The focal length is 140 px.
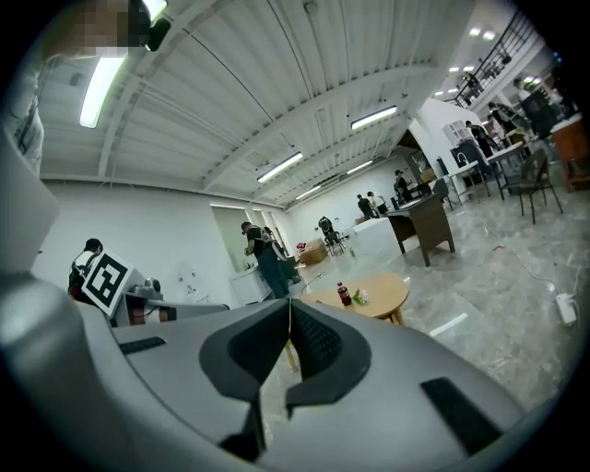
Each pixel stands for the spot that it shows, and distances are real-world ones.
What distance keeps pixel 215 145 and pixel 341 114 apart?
2.56 metres

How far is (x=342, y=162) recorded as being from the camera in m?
4.67

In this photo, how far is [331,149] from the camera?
11.551 feet

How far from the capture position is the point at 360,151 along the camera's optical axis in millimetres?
4317

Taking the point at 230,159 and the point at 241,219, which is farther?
the point at 241,219

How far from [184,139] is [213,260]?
2135mm

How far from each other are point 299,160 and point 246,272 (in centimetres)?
320.8

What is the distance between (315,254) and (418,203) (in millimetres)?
3387

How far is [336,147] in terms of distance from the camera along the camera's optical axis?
347.0 cm

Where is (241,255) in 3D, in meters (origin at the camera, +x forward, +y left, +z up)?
(3.352, 1.293, -0.561)

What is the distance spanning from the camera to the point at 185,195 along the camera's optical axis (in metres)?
2.38

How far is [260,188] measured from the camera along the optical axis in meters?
4.30

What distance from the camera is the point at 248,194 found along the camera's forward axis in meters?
4.28

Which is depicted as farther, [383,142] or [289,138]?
[383,142]

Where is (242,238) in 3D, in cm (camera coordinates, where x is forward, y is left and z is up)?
(369.0, 138.8, -13.3)

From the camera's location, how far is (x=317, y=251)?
14.440 feet

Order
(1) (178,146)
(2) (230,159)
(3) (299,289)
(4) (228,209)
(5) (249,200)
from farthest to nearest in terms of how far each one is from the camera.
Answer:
(5) (249,200) > (4) (228,209) > (3) (299,289) > (2) (230,159) > (1) (178,146)
